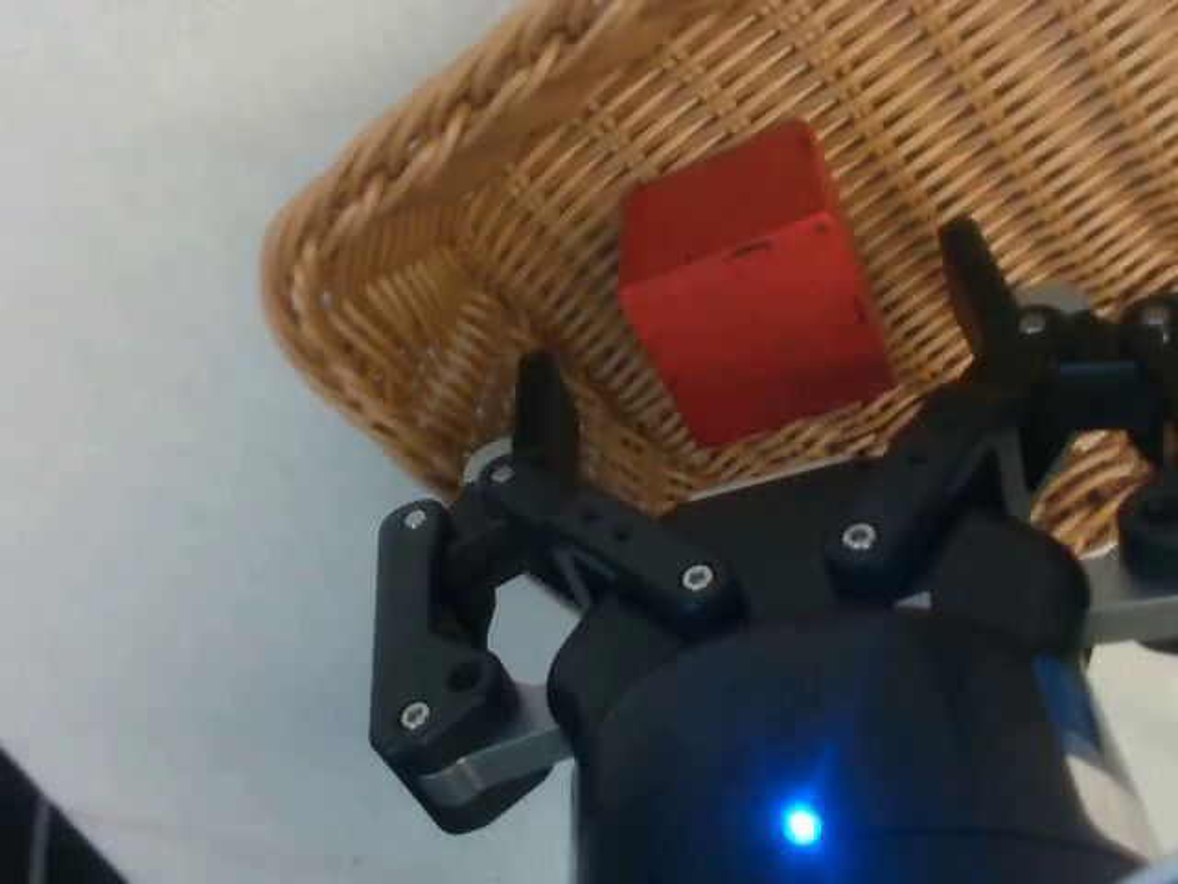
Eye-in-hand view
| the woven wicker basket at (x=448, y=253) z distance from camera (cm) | 29.4 |
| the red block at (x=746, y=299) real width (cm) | 4.9 |
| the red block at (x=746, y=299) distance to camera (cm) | 23.9 |
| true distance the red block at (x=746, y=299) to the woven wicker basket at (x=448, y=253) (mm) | 92 |
